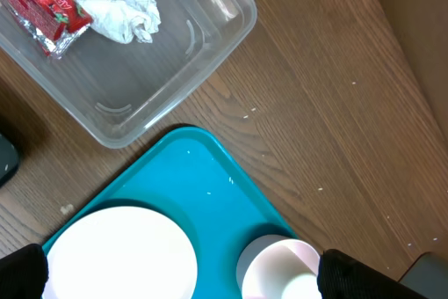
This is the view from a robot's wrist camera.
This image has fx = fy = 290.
[request] How far does the TCP still need to travel forward to reach the level of the teal tray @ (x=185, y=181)?
[A] 5.0 in [B] 1.3 in [C] 2.5 in [D] 9.8 in
[reply] D
[request] Which direction and how far sideways to align the fingertips with the teal tray?
[reply] right 0.1 in
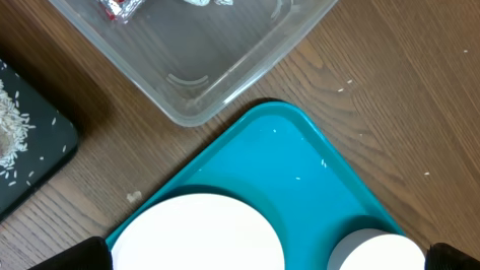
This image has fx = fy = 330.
[request] How far does the TCP still need to travel forward to reach the level of the black tray @ (x=52, y=139)?
[A] 7.8 in [B] 4.9 in
[reply] A
[request] Which direction and how far sideways to align the fingertips with the teal tray @ (x=271, y=163)?
[reply] right 0.1 in
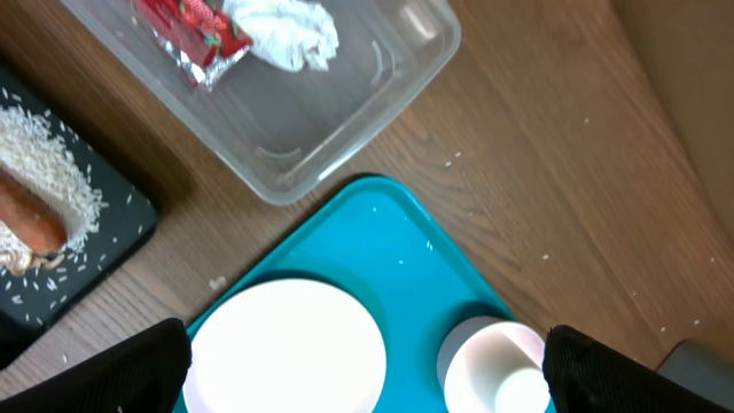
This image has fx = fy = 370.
[request] How far does the TCP still need to travel forward to reach the level of the teal tray @ (x=373, y=244)?
[A] 4.6 in [B] 9.8 in
[reply] B
[request] Which direction and how far sideways to align the fingertips with the black tray @ (x=29, y=317)?
[A] right 11.1 in [B] left 11.1 in
[reply] B
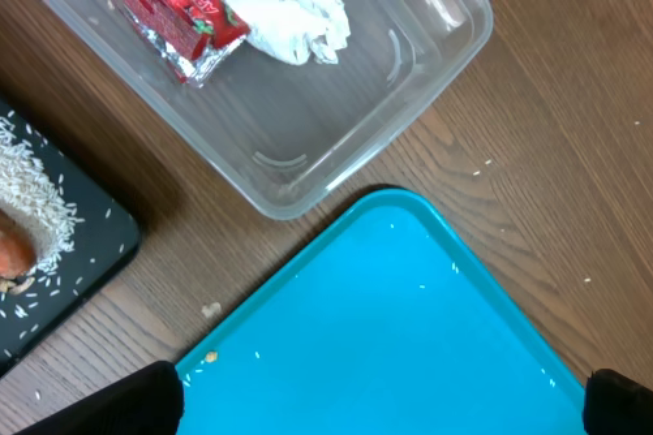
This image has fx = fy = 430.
[request] How far does the TCP still need to travel forward to reach the level of the white napkin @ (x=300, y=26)?
[A] 9.4 in [B] 2.8 in [C] 5.1 in [D] 17.4 in
[reply] A
[request] Which direction and how far sideways to align the fingertips with the black tray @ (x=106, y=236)?
[A] right 7.8 in [B] left 7.8 in
[reply] B
